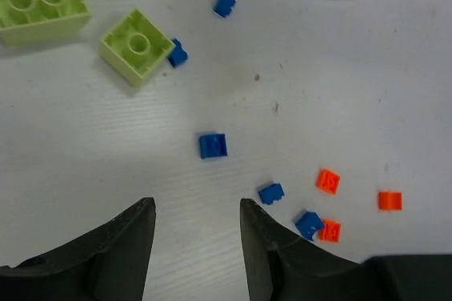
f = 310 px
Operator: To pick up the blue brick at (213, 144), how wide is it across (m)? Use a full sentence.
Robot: The breadth of the blue brick at (213, 144) is about 0.018m.
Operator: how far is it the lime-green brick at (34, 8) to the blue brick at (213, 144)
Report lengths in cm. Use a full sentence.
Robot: The real-world distance between the lime-green brick at (34, 8) and the blue brick at (213, 144) is approximately 12.8cm.
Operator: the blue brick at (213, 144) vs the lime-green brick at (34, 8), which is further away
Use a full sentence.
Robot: Between the blue brick at (213, 144) and the lime-green brick at (34, 8), the one lying at greater depth is the blue brick.
